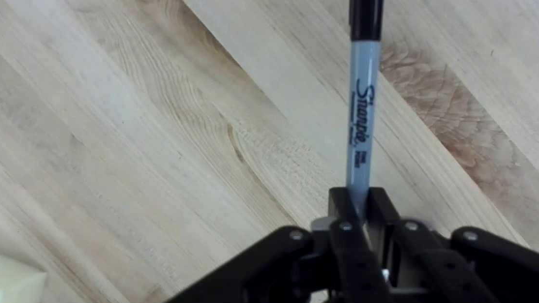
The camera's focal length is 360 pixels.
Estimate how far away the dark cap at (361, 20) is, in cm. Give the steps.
True span ≈ 1.3 cm
Edge pixels: (349, 20), (381, 20)
Span in pixels = 381 − 349 = 32 px
Depth = focal length × true span / span in pixels = 360 × 1.3 / 32 = 14.6 cm
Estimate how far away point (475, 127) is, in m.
0.292
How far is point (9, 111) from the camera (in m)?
0.354
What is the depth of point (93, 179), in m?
0.353
